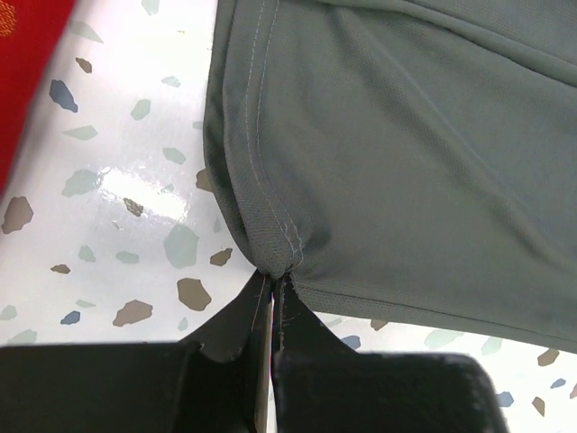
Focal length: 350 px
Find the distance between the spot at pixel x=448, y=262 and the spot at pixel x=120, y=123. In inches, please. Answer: 7.5 in.
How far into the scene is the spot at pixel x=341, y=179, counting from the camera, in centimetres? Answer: 18.7 cm.
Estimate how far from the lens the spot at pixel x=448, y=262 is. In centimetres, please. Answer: 20.1 cm.
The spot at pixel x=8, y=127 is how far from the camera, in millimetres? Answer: 146 mm.
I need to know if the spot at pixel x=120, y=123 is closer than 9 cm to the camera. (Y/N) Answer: N.
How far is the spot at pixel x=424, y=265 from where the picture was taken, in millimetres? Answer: 200 mm.
